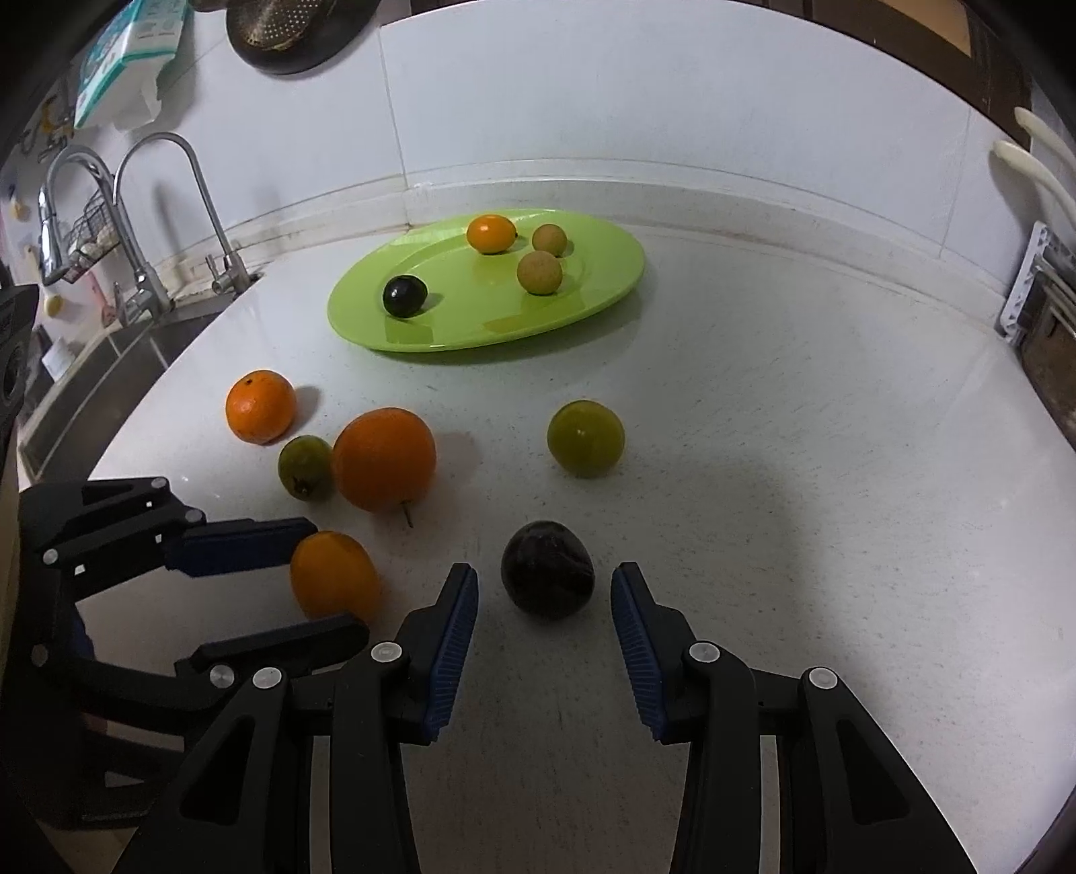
**As a shutter curtain closes across the frame starting from the left, which is hidden last, the dark round fruit at (x=547, y=571) or the tap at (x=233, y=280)?**
The dark round fruit.

**If the robot exchanged the positions of the small yellow fruit at (x=539, y=274) and the tap, would the small yellow fruit at (x=539, y=274) appear on the right or left of the tap?**
Left.

**If the two were slid sideways, each keeping its distance from the camera, until they overlapped in the picture, which of the dark round fruit at (x=547, y=571) or the tap would be on top?**
The dark round fruit.

**When painting this scene from back to front, would the small yellow fruit at (x=539, y=274) be painted after the tap?**
Yes.

